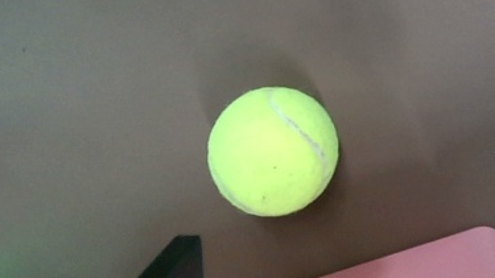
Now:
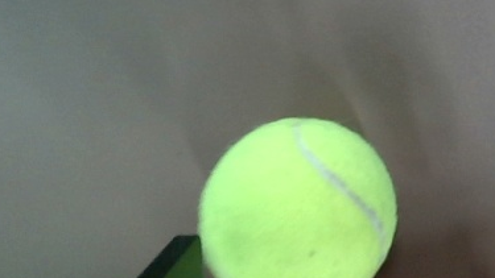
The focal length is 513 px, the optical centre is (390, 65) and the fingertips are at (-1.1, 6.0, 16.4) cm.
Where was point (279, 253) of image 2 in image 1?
[255, 172]
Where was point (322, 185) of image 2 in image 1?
[283, 126]
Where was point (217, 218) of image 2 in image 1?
[218, 149]
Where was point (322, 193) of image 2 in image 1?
[283, 131]
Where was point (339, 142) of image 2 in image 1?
[296, 101]
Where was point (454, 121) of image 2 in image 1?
[384, 91]
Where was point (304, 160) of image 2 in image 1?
[272, 111]
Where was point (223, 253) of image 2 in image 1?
[222, 171]
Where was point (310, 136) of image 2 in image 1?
[278, 97]
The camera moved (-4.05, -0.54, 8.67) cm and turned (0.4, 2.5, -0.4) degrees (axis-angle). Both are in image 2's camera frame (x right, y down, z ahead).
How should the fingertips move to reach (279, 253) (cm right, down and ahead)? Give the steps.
In image 1: (255, 172)
Lens distortion: small
Without the rotation = (255, 172) rotated by (-0.4, -2.5, 0.4) degrees = (230, 176)
Shift in y = 176 − 253 = -77 px
Pixels from centre = 176 − 65 = 111 px
Depth = (focal length × move down − pixels from centre × move ahead) / shift = (513 × (-0.54) − 111 × 8.67) / (-77) = (-277.02 − 962.37) / (-77) = -1239.39 / (-77) = 16.1 cm
Right of the camera = (x − centre x) × depth / focal length = (279 − 390) × 16.1 / 513 = -3.5 cm
Down from the camera = (y − centre y) × depth / focal length = (253 − 65) × 16.1 / 513 = 5.9 cm
Offset = (right, down, depth) − fingertips = (-3.5, 5.9, 16.1) − (-1.1, 6.0, 16.4) = (-2.4, -0.1, -0.3) cm
Would closing now pinch that exact spot? maybe
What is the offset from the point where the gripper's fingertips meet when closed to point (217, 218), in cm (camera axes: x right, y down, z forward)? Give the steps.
In image 1: (218, 149)
Lens distortion: small
Without the rotation = (218, 149) rotated by (-0.4, -2.5, 0.4) degrees = (192, 153)
Shift in y = 153 − 218 = -65 px
Pixels from centre = 153 − 65 = 88 px
Depth = (focal length × move down − pixels from centre × move ahead) / shift = (513 × (-0.54) − 88 × 8.67) / (-65) = (-277.02 − 762.96) / (-65) = -1039.98 / (-65) = 16.0 cm
Right of the camera = (x − centre x) × depth / focal length = (217 − 390) × 16.0 / 513 = -5.4 cm
Down from the camera = (y − centre y) × depth / focal length = (218 − 65) × 16.0 / 513 = 4.8 cm
Offset = (right, down, depth) − fingertips = (-5.4, 4.8, 16.0) − (-1.1, 6.0, 16.4) = (-4.3, -1.2, -0.4) cm
Would closing now pinch that exact spot? maybe
